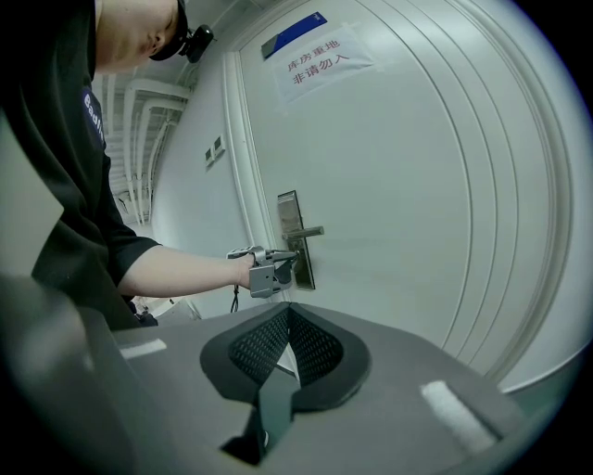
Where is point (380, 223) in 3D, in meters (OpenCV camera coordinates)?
(0.206, -0.031, 0.313)

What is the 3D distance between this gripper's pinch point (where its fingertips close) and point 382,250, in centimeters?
31.5

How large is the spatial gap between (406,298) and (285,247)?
406mm

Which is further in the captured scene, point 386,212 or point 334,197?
point 334,197

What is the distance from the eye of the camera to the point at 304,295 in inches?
19.75

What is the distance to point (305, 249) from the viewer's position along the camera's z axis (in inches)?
17.40

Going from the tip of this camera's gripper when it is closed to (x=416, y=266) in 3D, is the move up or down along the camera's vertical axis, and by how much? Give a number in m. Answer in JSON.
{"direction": "down", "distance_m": 0.024}

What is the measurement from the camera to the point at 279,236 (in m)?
0.50

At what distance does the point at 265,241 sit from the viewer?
0.52 meters

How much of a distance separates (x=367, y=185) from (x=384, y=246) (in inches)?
6.21

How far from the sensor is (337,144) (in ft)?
1.04

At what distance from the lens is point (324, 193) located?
373 mm

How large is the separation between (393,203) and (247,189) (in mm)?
471

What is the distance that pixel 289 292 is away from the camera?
54.0cm

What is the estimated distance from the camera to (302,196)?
412 millimetres

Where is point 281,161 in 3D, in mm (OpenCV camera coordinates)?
(-48, -237, 419)

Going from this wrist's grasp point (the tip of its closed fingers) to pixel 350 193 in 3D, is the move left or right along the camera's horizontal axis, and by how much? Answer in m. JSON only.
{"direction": "right", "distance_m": 0.145}

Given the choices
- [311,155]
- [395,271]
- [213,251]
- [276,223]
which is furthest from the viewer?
[213,251]

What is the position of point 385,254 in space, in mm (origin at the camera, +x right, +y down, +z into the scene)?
(229, 49, 321)

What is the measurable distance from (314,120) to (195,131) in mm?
885

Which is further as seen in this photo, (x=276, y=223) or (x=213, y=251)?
(x=213, y=251)

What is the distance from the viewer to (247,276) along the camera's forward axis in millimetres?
292

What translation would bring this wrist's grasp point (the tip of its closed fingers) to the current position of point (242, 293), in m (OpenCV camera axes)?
(-0.299, 0.276, 0.628)

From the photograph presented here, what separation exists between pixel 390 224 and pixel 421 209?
8.0cm

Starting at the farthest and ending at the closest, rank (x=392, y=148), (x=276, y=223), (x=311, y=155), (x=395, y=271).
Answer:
(x=276, y=223)
(x=311, y=155)
(x=395, y=271)
(x=392, y=148)

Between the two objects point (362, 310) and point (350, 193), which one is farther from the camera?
point (362, 310)

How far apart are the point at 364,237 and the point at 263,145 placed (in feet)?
1.47
